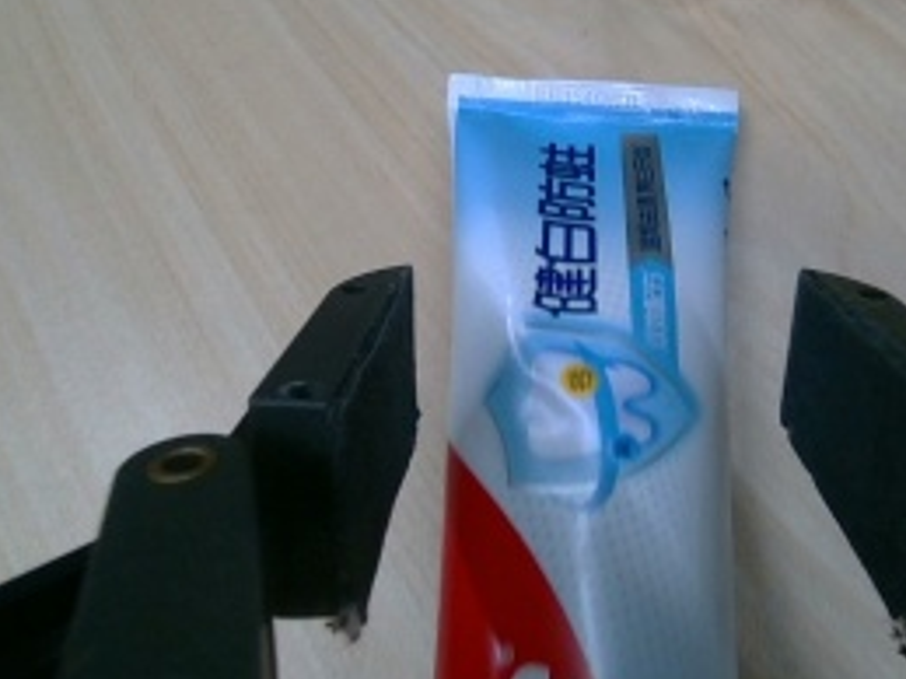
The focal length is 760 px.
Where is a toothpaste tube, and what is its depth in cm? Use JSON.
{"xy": [585, 572], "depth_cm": 10.5}
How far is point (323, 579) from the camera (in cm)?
7.1
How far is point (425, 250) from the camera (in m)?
0.155
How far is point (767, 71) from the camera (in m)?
0.165
